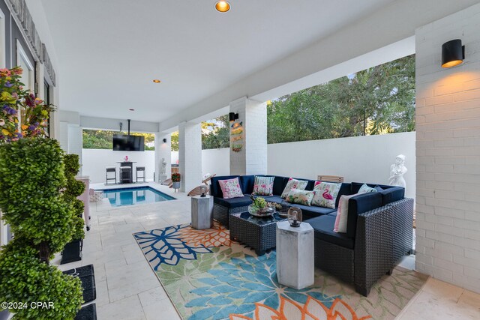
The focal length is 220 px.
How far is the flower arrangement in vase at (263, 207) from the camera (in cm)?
304.7
